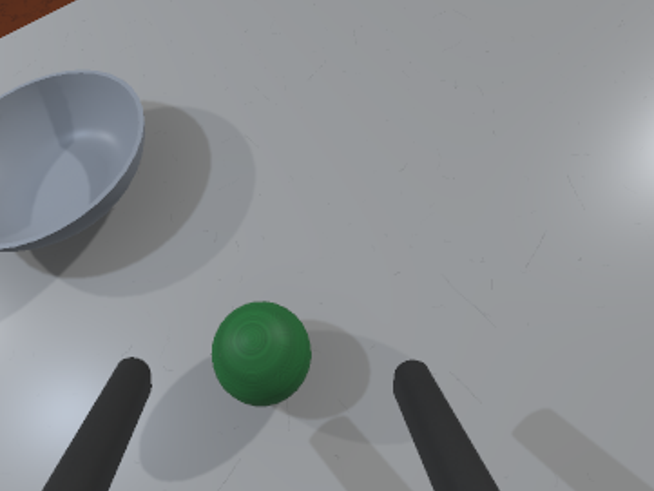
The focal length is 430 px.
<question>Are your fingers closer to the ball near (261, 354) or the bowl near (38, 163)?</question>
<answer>the ball</answer>
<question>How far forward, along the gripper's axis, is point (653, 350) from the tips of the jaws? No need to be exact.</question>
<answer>0.04m</answer>
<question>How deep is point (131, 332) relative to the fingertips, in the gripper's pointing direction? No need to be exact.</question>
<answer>0.08m</answer>
